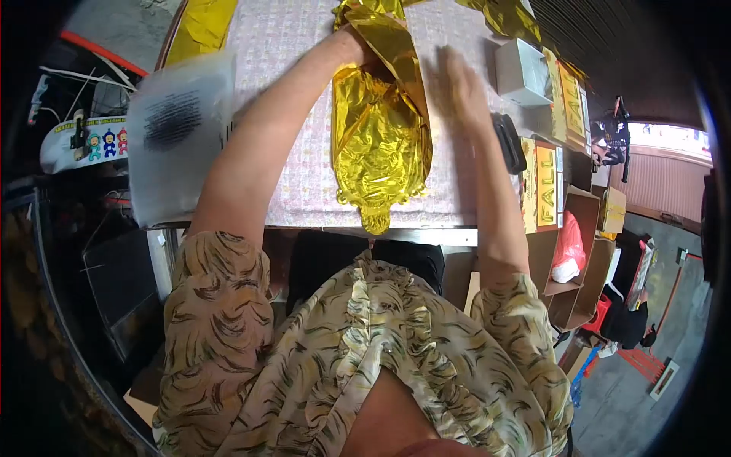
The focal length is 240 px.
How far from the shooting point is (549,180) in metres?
0.38

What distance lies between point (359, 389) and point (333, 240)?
1.447ft

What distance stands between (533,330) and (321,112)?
41.2cm

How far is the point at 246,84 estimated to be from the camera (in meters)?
0.29

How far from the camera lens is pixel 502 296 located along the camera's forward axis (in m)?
0.27

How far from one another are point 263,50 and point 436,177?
14.15 inches

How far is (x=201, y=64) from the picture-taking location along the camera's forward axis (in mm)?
251

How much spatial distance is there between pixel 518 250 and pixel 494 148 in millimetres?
156

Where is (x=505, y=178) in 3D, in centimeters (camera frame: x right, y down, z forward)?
(21.3, -7.3, 29.3)

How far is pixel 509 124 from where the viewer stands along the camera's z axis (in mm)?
335

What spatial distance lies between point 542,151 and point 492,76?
0.626ft

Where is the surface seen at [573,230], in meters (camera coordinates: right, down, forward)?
(0.954, 0.010, 0.726)

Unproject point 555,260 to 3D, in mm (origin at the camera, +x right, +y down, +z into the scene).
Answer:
(888, 147, 787)

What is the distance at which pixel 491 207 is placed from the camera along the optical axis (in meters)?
0.31

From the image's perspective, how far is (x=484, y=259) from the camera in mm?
331

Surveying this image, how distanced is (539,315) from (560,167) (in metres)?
0.38

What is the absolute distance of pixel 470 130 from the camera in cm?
30.6

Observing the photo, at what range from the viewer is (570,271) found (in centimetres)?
73.6
